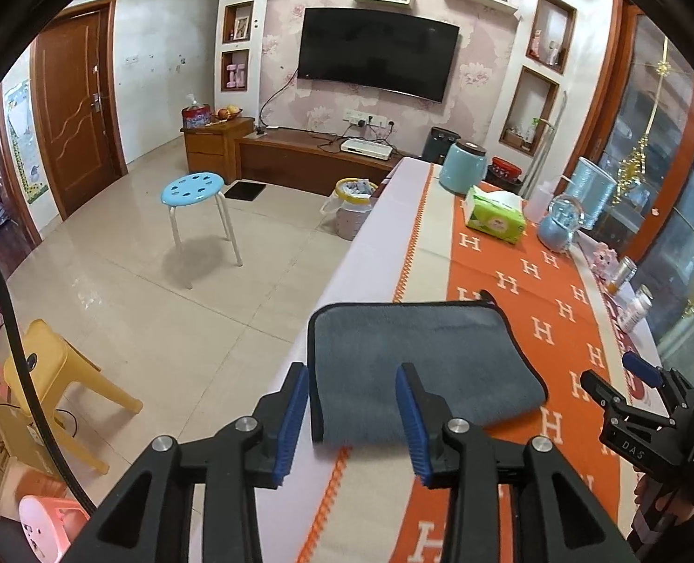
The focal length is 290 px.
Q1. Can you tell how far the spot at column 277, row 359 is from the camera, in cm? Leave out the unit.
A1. 113.2

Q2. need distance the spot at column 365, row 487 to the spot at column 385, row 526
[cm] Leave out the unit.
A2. 4.7

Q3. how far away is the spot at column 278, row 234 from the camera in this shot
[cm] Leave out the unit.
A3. 170.4

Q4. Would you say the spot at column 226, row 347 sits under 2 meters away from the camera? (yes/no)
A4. yes

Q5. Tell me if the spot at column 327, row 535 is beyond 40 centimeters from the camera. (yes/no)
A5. no

